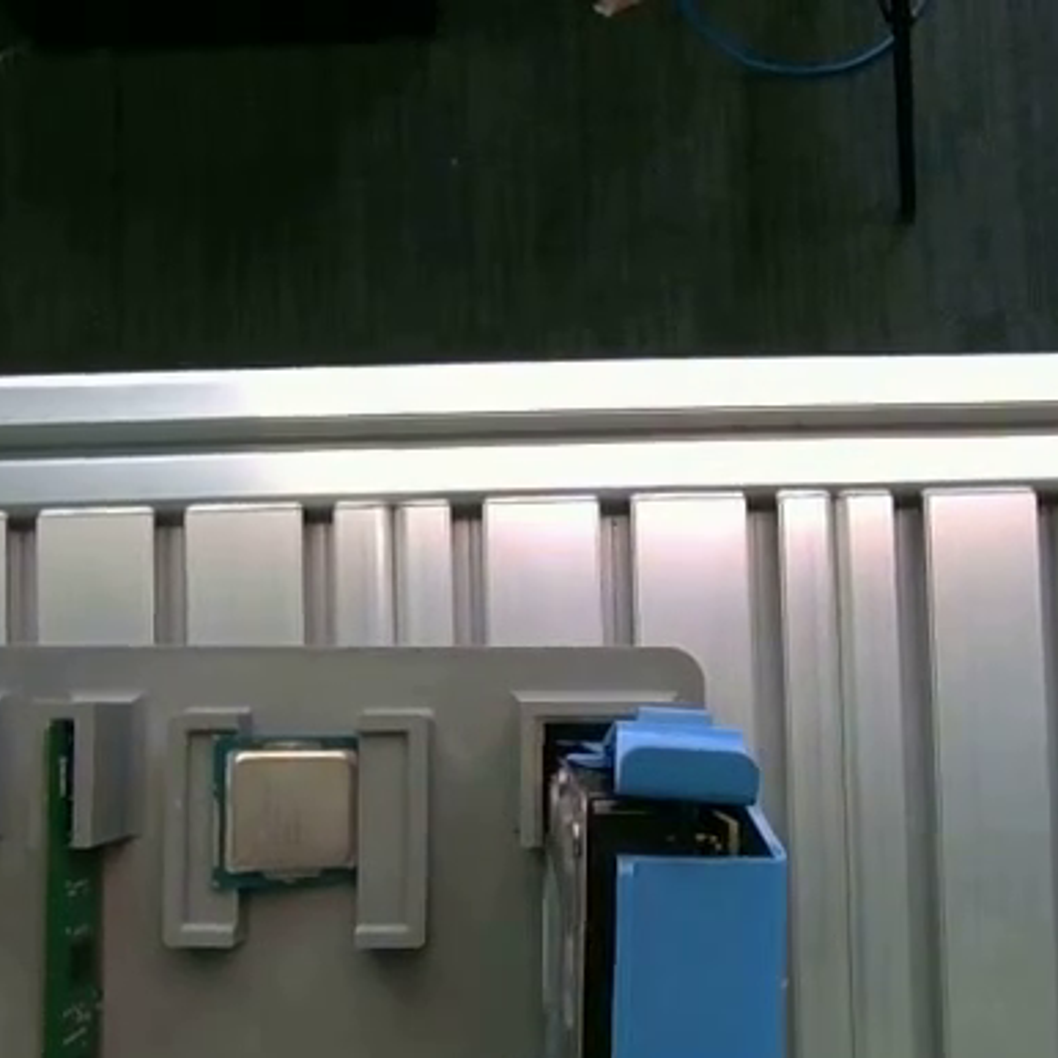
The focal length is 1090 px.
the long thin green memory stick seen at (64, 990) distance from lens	9.9 inches.
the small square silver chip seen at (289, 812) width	1.2 inches.
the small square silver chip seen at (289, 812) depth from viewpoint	10.5 inches.
